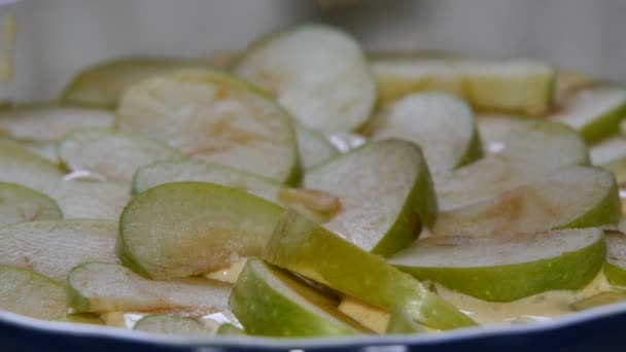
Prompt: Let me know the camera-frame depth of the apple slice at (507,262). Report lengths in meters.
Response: Close to 0.399 m.

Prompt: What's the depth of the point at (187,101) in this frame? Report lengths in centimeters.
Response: It's roughly 50.9 cm from the lens.

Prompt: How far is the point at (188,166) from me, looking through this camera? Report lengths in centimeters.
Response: Looks like 45.2 cm.

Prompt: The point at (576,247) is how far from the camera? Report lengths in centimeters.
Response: It's 40.2 cm away.

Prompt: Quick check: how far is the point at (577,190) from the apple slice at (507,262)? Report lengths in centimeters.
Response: Best guess: 5.6 cm.

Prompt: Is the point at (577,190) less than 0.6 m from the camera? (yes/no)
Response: Yes.

